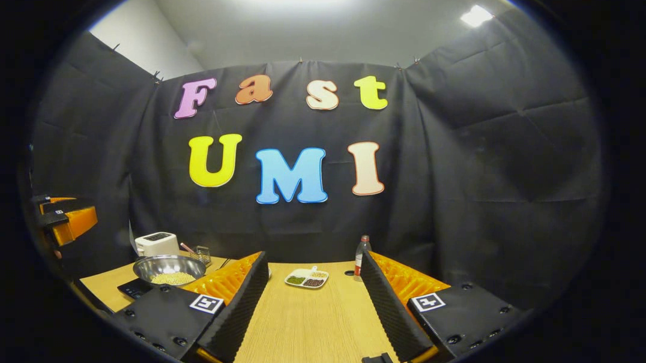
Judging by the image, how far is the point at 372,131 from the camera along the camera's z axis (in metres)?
1.04

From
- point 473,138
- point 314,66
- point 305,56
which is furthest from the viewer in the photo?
point 305,56

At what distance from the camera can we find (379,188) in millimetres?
989

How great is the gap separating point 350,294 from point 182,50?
3.08m

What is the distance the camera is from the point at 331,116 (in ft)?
3.42

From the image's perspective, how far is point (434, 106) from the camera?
89.2 centimetres

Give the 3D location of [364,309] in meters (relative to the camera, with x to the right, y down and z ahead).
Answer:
(0.137, 0.461, 0.478)

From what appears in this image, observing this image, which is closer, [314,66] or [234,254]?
[234,254]

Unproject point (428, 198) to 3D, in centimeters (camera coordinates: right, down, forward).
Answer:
(57.8, 10.9, 93.9)

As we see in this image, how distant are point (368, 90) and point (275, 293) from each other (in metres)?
1.33

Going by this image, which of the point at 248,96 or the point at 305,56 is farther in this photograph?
the point at 305,56

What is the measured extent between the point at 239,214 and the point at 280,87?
886 millimetres

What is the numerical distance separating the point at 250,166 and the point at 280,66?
82.9cm

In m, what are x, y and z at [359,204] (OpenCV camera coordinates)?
(0.191, 0.134, 0.979)

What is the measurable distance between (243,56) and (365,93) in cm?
191.3

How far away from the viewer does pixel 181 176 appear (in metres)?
0.89

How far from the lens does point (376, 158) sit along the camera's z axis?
1.02 m

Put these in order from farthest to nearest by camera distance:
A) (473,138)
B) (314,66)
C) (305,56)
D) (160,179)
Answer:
(305,56) > (314,66) > (160,179) > (473,138)

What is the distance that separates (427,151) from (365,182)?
427mm

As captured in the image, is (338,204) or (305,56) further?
(305,56)

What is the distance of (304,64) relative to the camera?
1111 millimetres

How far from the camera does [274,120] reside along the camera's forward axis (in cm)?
101.4

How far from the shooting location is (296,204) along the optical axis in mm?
956
